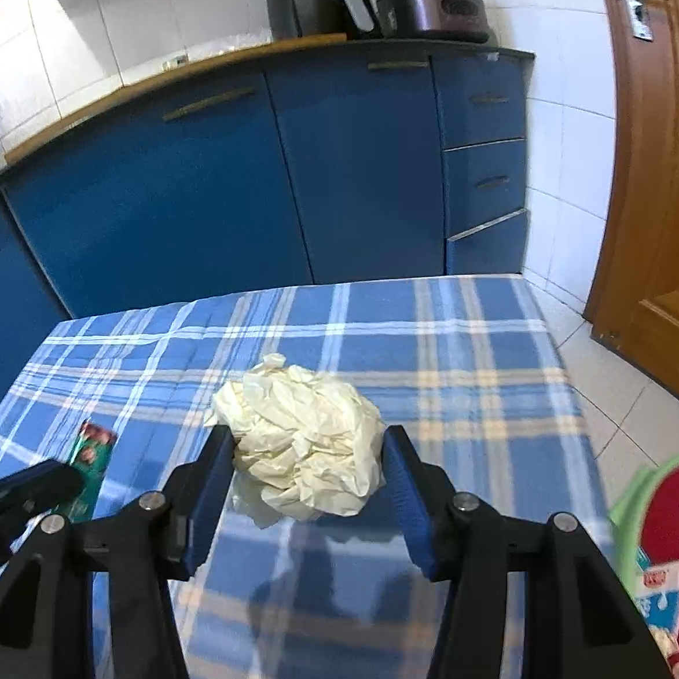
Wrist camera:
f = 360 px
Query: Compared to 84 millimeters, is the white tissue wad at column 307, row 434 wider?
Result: No.
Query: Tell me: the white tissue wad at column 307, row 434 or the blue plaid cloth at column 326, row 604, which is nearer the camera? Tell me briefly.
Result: Closer: the white tissue wad
